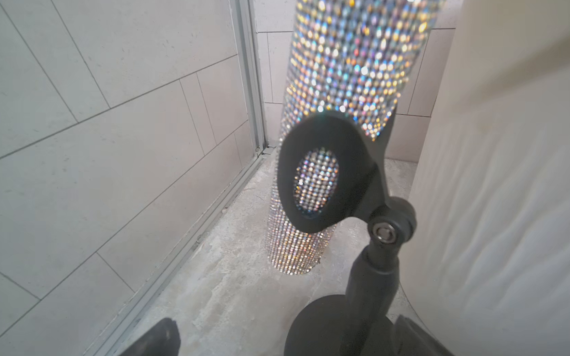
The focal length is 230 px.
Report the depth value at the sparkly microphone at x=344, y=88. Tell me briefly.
Somewhere near 7.9 cm.

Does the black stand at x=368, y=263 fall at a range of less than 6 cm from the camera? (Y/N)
N.

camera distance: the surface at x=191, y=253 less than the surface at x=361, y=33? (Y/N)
N.

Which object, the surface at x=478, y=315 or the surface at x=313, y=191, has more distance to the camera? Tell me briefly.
The surface at x=478, y=315 lies farther out.

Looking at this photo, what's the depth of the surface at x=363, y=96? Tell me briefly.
Looks like 8.0 cm.

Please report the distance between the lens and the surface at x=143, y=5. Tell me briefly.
Looks like 27.5 cm.

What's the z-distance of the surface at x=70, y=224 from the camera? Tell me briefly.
23.3 cm, roughly.

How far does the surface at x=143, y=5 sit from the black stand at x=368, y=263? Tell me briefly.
approx 34.3 cm

